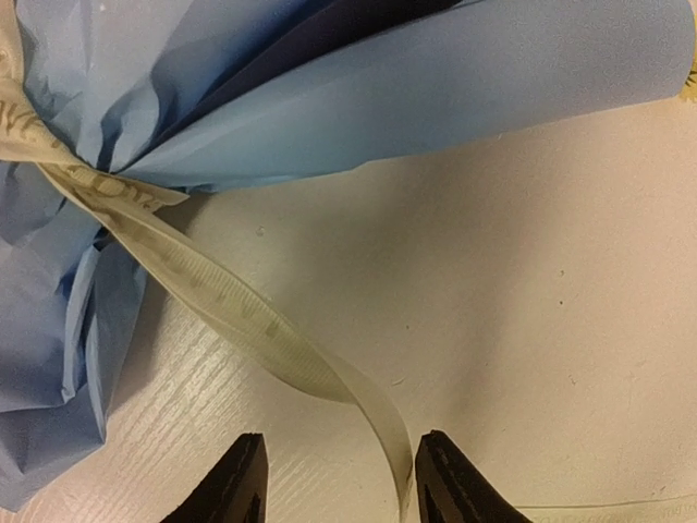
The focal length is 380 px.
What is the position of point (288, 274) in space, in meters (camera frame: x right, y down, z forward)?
(-0.018, 0.004, 0.129)

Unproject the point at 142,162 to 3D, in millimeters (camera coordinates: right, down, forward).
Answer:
(-44, -22, 73)

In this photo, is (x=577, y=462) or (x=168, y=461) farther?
(x=577, y=462)

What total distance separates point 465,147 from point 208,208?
98mm

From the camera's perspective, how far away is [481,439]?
14.2 cm

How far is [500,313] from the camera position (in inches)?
5.51

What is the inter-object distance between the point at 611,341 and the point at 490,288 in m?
0.081

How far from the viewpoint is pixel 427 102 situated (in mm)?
80

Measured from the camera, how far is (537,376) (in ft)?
0.472

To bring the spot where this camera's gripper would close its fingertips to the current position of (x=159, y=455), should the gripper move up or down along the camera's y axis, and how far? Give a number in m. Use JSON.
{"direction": "down", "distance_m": 0.027}

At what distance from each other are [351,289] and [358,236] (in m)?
0.019

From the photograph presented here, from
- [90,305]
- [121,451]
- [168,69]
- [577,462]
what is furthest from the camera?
[577,462]

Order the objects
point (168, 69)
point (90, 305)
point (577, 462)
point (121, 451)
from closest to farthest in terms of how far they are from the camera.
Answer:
1. point (168, 69)
2. point (90, 305)
3. point (121, 451)
4. point (577, 462)

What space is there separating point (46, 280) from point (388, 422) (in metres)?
0.125

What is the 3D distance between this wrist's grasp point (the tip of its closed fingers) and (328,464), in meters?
0.050

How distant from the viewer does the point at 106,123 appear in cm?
6.5

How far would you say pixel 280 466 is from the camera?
132 mm

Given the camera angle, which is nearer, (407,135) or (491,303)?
(407,135)

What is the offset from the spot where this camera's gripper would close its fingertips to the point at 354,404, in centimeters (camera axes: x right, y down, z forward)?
(0.3, 0.2, 4.0)

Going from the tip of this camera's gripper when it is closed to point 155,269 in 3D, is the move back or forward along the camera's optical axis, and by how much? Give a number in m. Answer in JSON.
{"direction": "back", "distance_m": 0.019}

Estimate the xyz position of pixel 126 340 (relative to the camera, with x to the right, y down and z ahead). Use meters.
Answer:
(-0.066, 0.024, 0.102)

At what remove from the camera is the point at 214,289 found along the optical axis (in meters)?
0.082

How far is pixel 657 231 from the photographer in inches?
5.94

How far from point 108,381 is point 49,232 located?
5.2 centimetres

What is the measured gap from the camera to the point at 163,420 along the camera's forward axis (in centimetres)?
12.6

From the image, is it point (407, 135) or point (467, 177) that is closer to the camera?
point (407, 135)

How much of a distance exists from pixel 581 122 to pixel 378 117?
124 mm
